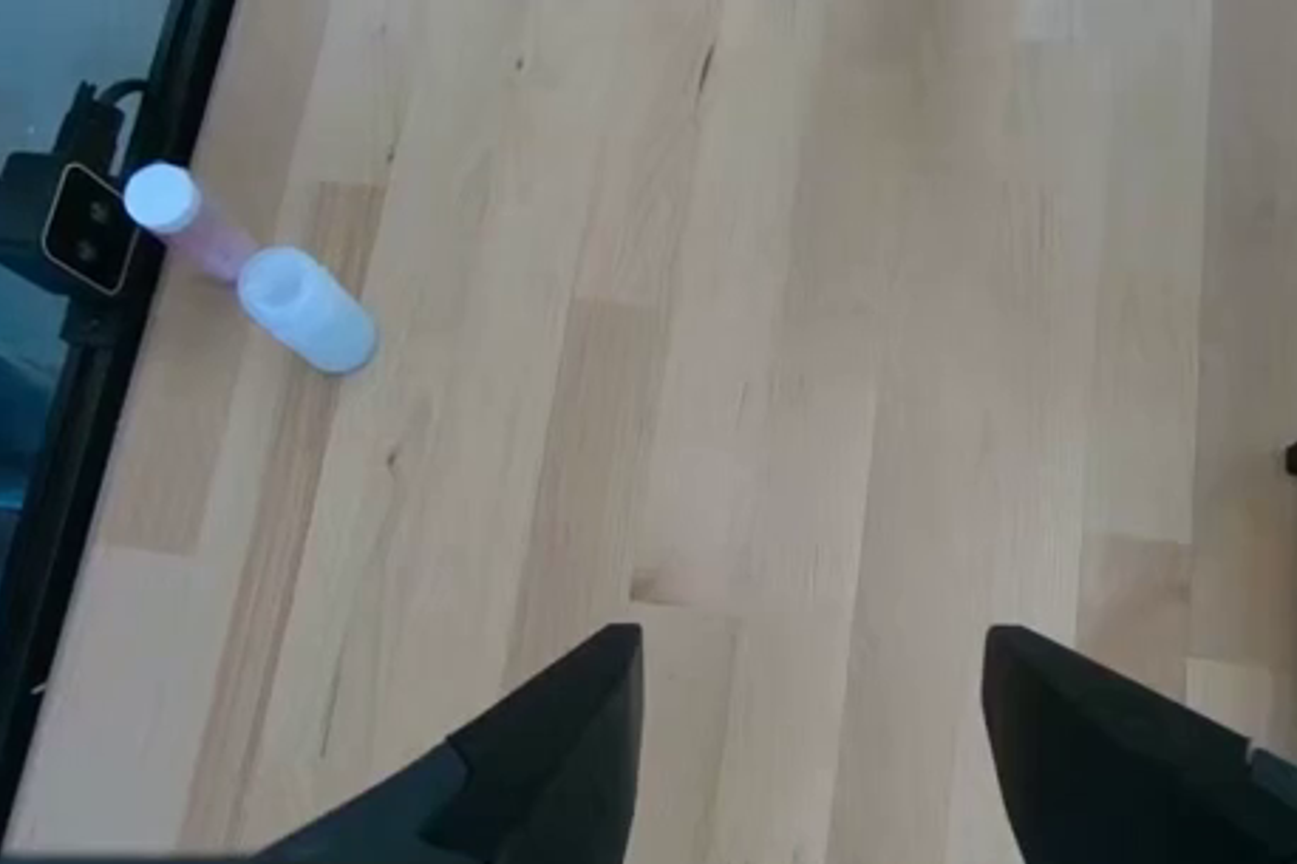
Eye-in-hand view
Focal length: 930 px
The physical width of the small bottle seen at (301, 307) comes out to 3 centimetres.
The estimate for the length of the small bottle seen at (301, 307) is 6 centimetres.
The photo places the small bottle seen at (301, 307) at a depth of 35 centimetres.
